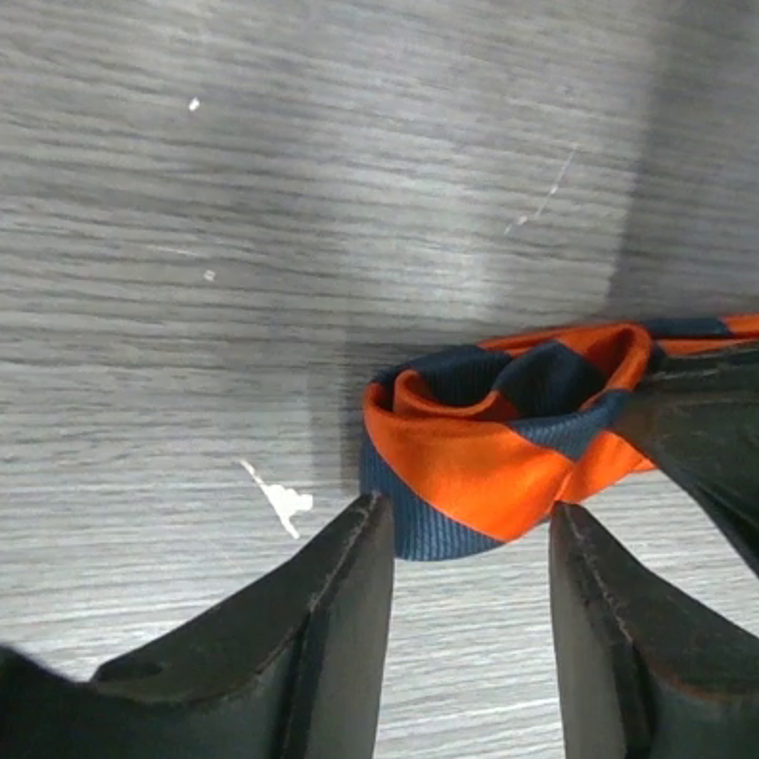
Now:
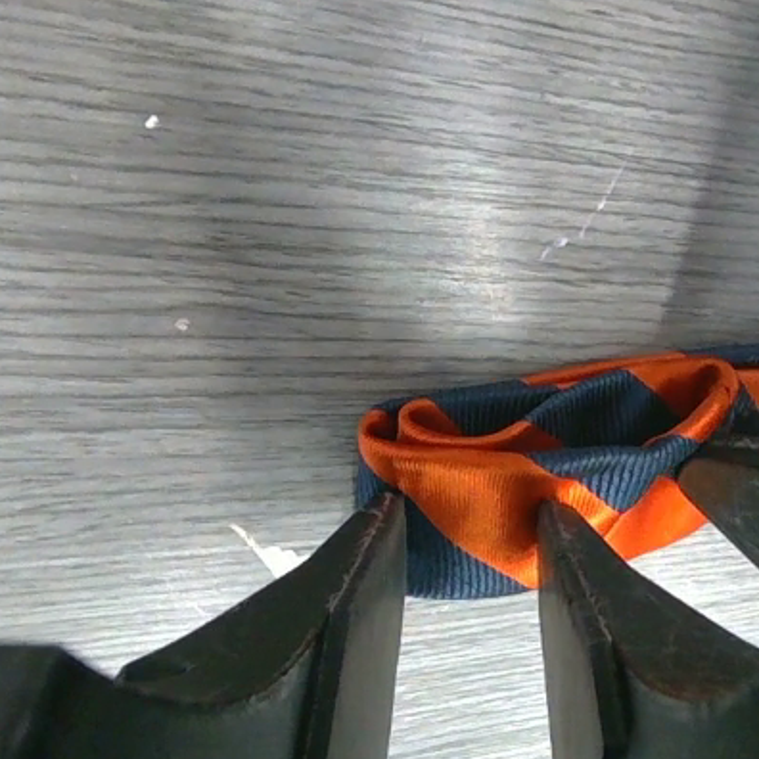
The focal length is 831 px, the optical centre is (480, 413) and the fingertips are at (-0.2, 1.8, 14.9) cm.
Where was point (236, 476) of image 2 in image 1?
[248, 415]
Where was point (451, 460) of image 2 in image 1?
[437, 429]
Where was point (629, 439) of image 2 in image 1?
[572, 400]
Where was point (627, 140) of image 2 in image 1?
[572, 137]
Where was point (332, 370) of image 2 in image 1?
[331, 323]
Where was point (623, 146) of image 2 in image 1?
[569, 142]
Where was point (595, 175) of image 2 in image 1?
[546, 165]
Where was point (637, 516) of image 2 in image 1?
[587, 462]
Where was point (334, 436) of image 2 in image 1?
[332, 383]
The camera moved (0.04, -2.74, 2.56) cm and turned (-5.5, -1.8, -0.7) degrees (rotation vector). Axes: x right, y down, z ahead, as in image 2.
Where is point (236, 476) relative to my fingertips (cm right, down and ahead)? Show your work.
In image 1: (248, 415)
Lens distortion: small
Without the rotation = (248, 415) rotated by (5.5, 1.8, 0.7) degrees = (275, 333)
Disparity in y = 333 − 476 = -143 px
Pixels from centre = 333 − 413 = -80 px
Depth = (focal length × move down − pixels from centre × move ahead) ÷ disparity = (831 × (-2.74) − (-80) × 2.56) ÷ (-143) = (-2276.94 − (-204.8)) ÷ (-143) = -2072.14 ÷ (-143) = 14.5 cm
Right of the camera = (x − centre x) × depth ÷ focal length = (236 − 480) × 14.5 ÷ 831 = -4.3 cm
Down from the camera = (y − centre y) × depth ÷ focal length = (476 − 413) × 14.5 ÷ 831 = 1.1 cm
Offset = (right, down, depth) − fingertips = (-4.3, 1.1, 14.5) − (-0.2, 1.8, 14.9) = (-4.1, -0.7, -0.4) cm
If I closed now, would that point be between the fingertips? maybe
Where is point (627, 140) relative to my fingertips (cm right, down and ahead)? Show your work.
In image 1: (572, 137)
Lens distortion: small
Without the rotation = (572, 137) rotated by (5.5, 1.8, 0.7) degrees = (607, 45)
Disparity in y = 45 − 140 = -95 px
Pixels from centre = 45 − 413 = -368 px
Depth = (focal length × move down − pixels from centre × move ahead) ÷ disparity = (831 × (-2.74) − (-368) × 2.56) ÷ (-95) = (-2276.94 − (-942.08)) ÷ (-95) = -1334.86 ÷ (-95) = 14.1 cm
Right of the camera = (x − centre x) × depth ÷ focal length = (627 − 480) × 14.1 ÷ 831 = 2.5 cm
Down from the camera = (y − centre y) × depth ÷ focal length = (140 − 413) × 14.1 ÷ 831 = -4.6 cm
Offset = (right, down, depth) − fingertips = (2.5, -4.6, 14.1) − (-0.2, 1.8, 14.9) = (2.7, -6.4, -0.8) cm
If I closed now, would that point be between the fingertips? no
